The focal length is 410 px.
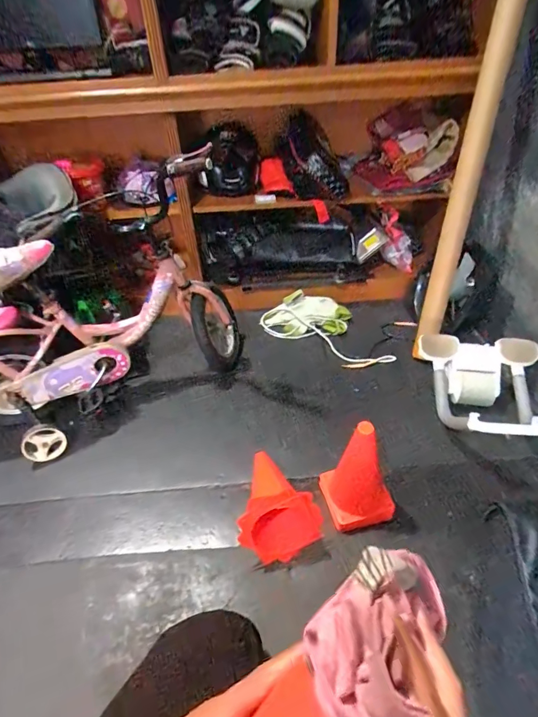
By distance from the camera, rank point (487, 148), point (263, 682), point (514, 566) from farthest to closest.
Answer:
point (487, 148) → point (514, 566) → point (263, 682)

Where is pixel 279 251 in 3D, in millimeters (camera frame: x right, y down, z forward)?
(43, -425, 1602)

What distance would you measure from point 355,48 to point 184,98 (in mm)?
572

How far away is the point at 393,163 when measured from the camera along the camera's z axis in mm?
1437

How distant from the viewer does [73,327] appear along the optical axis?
1086 mm

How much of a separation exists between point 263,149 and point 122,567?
1.472 metres

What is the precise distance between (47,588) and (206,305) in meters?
0.807

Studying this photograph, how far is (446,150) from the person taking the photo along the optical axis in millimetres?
1445

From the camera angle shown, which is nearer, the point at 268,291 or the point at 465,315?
the point at 465,315

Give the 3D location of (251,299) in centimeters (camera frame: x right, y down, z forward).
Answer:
(-6.9, -23.8, 162.2)

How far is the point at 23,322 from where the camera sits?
1.089 m

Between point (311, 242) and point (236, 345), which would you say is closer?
point (236, 345)

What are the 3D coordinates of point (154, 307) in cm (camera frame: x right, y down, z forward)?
(-33.1, -14.7, 117.2)

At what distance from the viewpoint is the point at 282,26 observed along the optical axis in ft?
4.076

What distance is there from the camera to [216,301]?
125.5 cm

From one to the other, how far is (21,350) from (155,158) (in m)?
0.776

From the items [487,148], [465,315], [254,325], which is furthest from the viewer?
[254,325]

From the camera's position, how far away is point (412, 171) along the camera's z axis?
1.462 metres

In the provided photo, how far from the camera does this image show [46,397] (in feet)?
3.751

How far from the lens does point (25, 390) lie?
111.0 cm

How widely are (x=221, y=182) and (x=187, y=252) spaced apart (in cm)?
29.6

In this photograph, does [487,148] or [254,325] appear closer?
[487,148]

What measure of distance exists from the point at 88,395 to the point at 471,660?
42.22 inches
